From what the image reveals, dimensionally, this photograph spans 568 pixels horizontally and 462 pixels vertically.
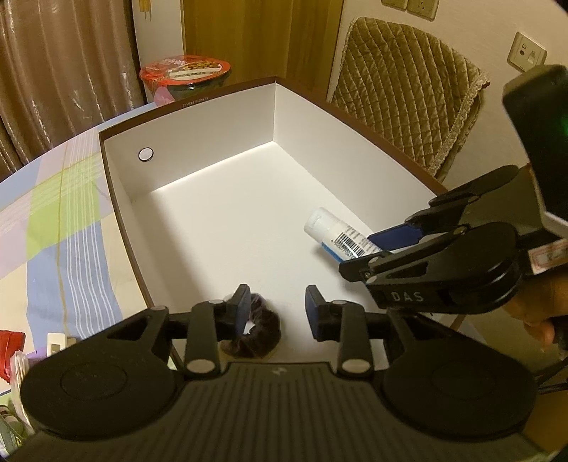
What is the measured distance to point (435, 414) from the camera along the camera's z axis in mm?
37

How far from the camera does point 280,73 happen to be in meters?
0.682

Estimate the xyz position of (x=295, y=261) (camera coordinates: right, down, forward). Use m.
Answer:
(0.018, 0.038, 0.284)

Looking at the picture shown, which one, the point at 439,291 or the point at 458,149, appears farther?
the point at 458,149

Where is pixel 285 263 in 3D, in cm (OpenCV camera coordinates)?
(0.7, 4.0, 28.2)

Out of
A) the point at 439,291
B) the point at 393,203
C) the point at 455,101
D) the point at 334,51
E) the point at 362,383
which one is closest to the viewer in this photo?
the point at 362,383

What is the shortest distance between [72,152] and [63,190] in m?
0.113

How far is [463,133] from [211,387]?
0.716 meters

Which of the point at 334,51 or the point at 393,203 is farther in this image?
the point at 334,51

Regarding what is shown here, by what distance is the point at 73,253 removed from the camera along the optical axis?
265mm

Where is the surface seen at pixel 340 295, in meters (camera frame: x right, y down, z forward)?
(0.064, 0.072, 0.262)

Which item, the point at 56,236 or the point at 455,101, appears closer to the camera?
the point at 56,236

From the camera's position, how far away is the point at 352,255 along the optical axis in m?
0.201

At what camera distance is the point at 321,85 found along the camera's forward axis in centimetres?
81.4

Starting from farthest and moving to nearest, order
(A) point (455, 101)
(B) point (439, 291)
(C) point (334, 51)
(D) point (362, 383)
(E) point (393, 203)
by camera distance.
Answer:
(C) point (334, 51) → (A) point (455, 101) → (E) point (393, 203) → (B) point (439, 291) → (D) point (362, 383)

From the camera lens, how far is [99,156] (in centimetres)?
37.7

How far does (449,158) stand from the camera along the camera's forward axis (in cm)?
58.1

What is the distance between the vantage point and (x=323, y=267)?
28.2 cm

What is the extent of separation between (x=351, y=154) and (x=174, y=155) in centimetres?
21.9

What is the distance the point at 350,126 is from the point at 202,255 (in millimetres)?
213

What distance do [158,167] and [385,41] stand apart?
629 mm

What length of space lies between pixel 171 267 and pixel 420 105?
633 millimetres

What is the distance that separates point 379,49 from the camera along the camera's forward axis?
21.65 inches
